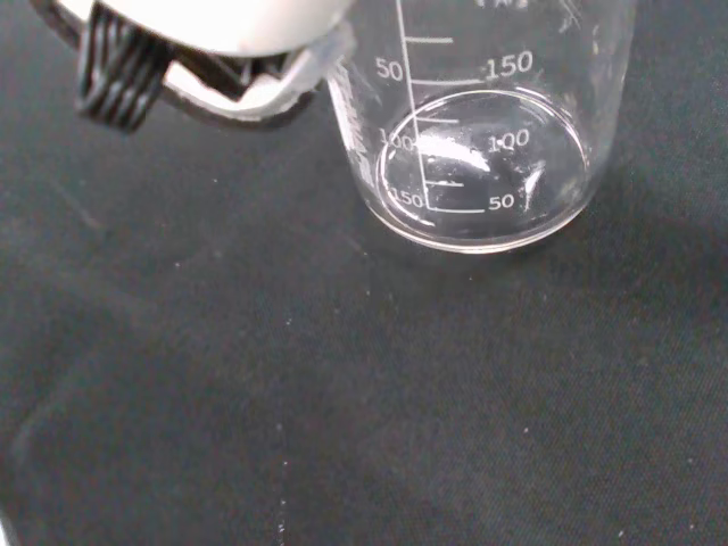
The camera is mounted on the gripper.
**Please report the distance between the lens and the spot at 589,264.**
16.1 centimeters.

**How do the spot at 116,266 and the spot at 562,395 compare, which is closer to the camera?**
The spot at 562,395.

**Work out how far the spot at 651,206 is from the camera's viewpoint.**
16.6 centimeters.

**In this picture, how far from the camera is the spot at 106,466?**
15.4 centimeters.

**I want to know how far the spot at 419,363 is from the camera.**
15.4 centimeters.

